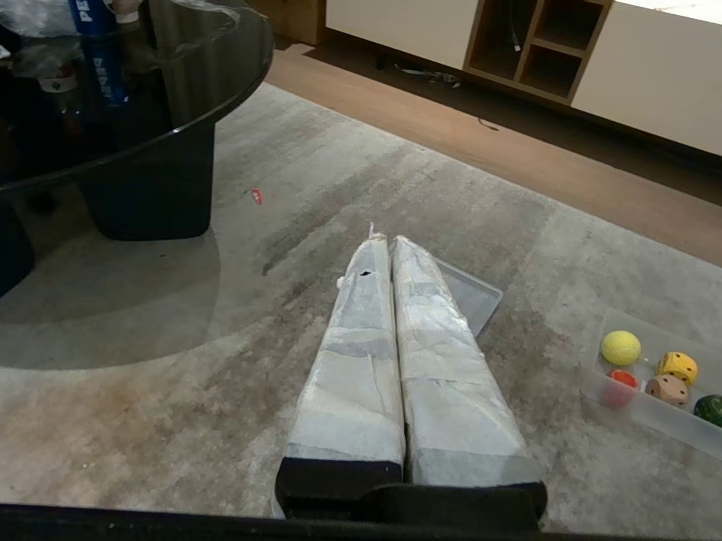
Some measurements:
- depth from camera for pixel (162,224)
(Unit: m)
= 1.06
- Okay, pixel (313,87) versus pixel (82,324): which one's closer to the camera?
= pixel (82,324)
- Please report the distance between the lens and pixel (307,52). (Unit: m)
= 2.00
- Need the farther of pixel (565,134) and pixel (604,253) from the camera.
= pixel (565,134)
